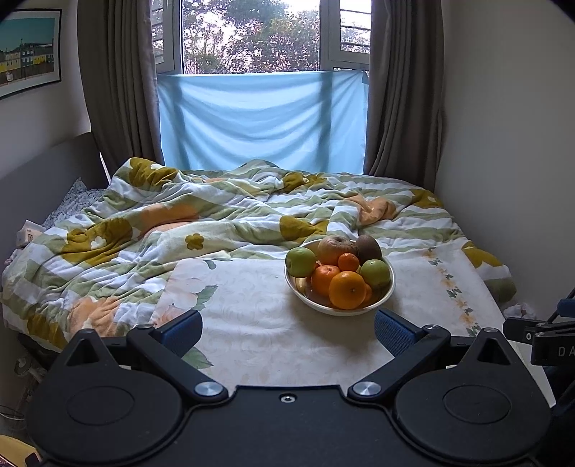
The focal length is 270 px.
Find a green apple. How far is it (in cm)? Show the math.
Position in the image: (300, 260)
Edges: (285, 262), (315, 262)
Span in the image = 315 − 285 = 30 px
Physical span ≈ 4.9 cm
Distance from the camera = focal length × physical span ÷ span in the image = 270 × 4.9 ÷ 30 = 44.1 cm
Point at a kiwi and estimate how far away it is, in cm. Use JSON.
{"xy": [368, 248], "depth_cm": 47.1}
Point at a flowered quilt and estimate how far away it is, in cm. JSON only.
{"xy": [99, 269], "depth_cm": 75.9}
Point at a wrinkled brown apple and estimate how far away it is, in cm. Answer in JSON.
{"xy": [332, 247], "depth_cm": 46.0}
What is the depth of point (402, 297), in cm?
44.5
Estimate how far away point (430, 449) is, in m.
0.037
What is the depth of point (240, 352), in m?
0.361
